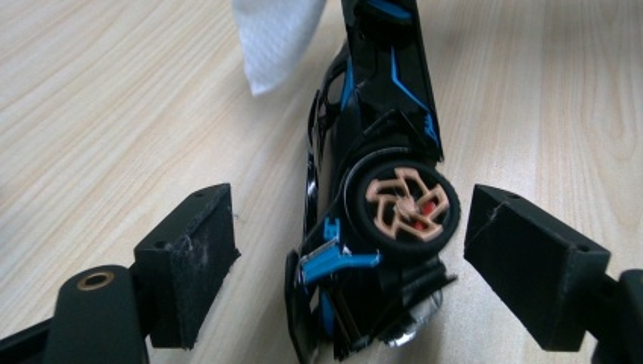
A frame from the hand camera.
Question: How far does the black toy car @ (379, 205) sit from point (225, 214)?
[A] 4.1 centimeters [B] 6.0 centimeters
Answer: A

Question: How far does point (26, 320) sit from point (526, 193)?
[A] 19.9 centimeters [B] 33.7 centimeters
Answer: A

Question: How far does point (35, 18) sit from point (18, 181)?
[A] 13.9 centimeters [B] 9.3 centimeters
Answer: A

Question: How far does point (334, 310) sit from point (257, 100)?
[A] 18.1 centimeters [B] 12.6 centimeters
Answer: B

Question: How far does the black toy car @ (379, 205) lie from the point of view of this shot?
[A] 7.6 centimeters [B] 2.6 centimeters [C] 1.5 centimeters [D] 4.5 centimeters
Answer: A

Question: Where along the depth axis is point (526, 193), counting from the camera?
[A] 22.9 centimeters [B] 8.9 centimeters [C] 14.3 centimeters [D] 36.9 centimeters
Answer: C

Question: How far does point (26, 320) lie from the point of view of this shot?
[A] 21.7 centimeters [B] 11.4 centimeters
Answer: B

